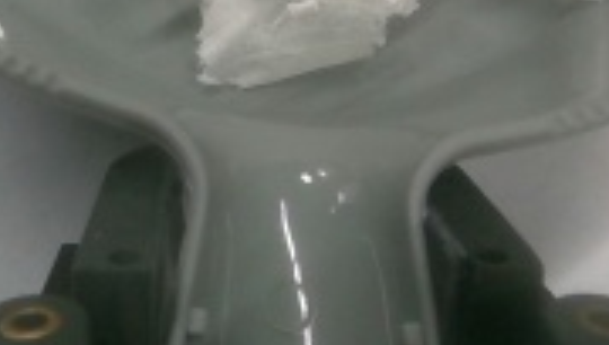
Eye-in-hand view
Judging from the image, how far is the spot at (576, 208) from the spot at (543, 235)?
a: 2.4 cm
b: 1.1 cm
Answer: b
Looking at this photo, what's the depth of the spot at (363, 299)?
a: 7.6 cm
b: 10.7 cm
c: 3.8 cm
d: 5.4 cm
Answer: a
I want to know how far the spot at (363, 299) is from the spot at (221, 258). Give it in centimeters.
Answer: 1.5 cm
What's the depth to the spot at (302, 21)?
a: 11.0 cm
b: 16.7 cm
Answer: a
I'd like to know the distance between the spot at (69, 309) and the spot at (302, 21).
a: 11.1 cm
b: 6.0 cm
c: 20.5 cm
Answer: b
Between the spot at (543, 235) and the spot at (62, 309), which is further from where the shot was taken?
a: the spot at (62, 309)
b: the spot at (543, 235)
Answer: b
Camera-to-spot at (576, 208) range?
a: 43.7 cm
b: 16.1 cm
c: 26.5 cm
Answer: b
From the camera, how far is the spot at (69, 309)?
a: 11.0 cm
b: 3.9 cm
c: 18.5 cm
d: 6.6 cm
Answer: d
